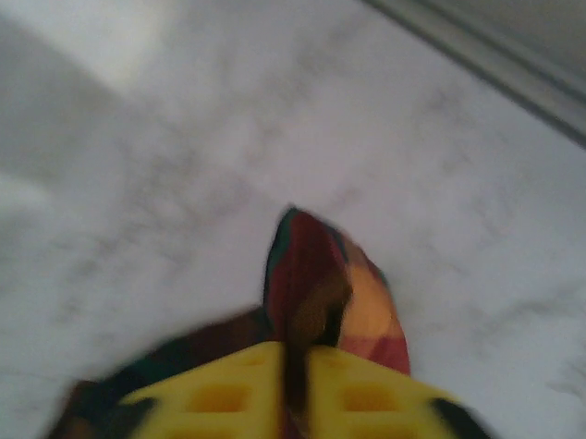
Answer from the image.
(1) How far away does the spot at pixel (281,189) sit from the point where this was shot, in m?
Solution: Roughly 0.373 m
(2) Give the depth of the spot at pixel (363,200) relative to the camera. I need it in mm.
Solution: Roughly 336 mm
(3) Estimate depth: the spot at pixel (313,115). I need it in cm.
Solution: Roughly 36.8 cm
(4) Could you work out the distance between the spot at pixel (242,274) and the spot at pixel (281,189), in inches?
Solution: Roughly 3.8 in
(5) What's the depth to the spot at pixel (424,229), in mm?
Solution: Roughly 311 mm
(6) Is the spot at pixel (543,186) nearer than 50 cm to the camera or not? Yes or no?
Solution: Yes
